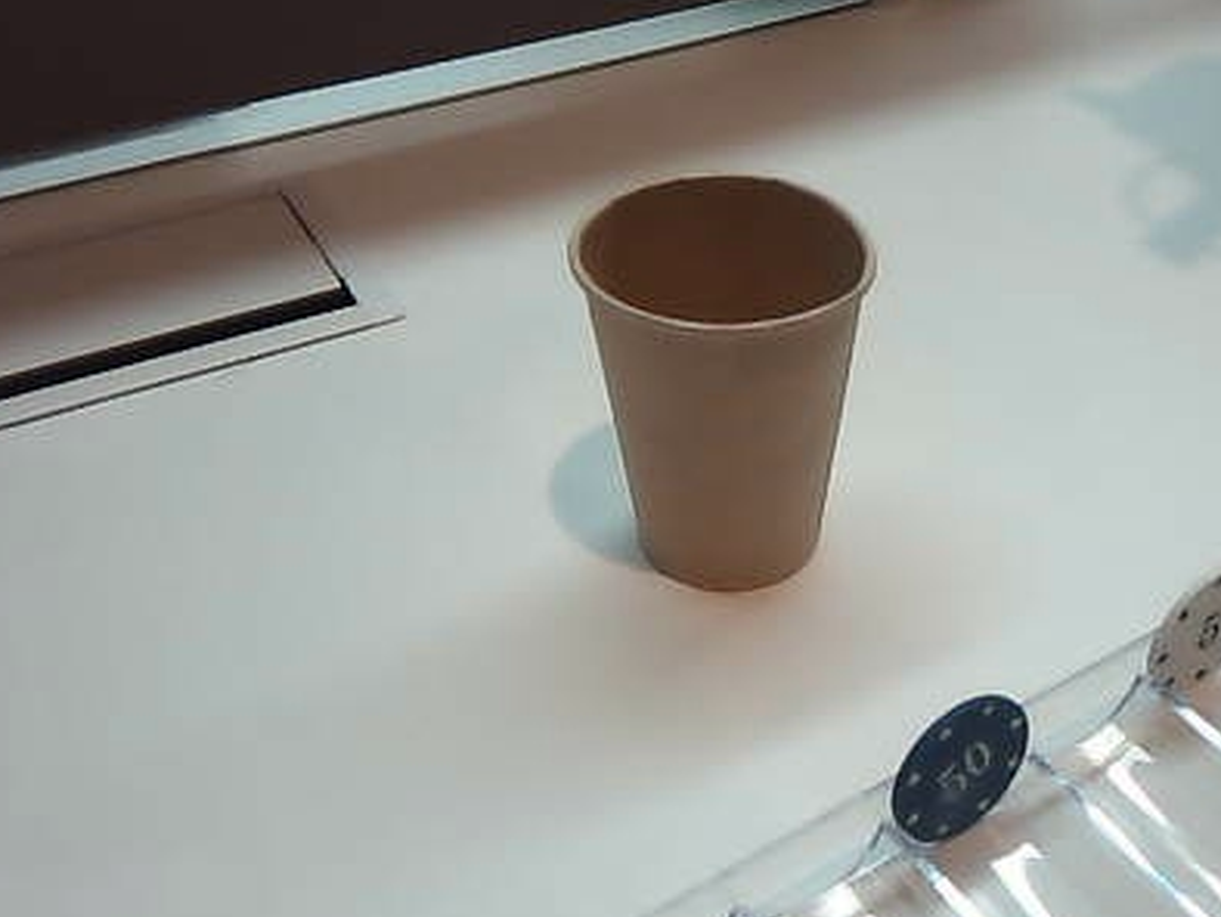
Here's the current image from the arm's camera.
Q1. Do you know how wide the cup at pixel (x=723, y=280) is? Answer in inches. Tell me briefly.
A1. Width-wise, the cup at pixel (x=723, y=280) comes in at 2.3 inches.

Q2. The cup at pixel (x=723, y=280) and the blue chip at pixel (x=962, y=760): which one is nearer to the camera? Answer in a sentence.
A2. When the cup at pixel (x=723, y=280) and the blue chip at pixel (x=962, y=760) are compared by distance to the camera, the closer is the blue chip.

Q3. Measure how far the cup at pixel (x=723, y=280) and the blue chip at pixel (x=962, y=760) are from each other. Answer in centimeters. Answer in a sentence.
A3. The real-world distance between the cup at pixel (x=723, y=280) and the blue chip at pixel (x=962, y=760) is approximately 15.0 centimeters.

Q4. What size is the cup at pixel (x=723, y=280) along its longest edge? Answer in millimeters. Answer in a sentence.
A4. In the real world, the longest dimension of the cup at pixel (x=723, y=280) is about 106 millimeters.

